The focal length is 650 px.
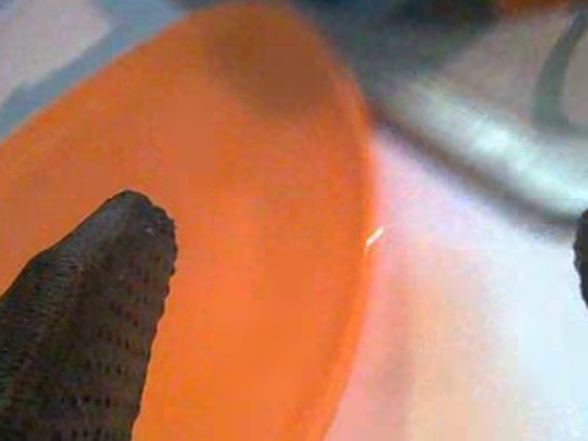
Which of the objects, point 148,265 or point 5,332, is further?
point 148,265

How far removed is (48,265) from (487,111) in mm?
149

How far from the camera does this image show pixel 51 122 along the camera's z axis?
0.271m

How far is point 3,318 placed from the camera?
0.224 feet

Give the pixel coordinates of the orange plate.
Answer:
(244, 253)

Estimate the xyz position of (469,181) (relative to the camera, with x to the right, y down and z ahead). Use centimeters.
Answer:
(5.0, -1.1, 17.9)

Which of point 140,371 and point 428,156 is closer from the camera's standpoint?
point 140,371

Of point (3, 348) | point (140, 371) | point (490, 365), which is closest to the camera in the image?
point (3, 348)

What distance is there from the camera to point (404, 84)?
0.213m

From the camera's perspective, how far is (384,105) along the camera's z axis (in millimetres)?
211

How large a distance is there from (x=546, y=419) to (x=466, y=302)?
0.033 m

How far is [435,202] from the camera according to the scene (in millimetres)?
181

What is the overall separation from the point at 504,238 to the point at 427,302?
0.026 metres

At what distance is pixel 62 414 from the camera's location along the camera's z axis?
67 millimetres

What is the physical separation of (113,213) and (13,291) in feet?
0.067

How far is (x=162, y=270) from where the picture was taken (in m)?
0.097

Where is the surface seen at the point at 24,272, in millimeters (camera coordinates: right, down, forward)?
(-32, 6, 77)

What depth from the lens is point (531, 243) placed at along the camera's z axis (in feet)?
0.529
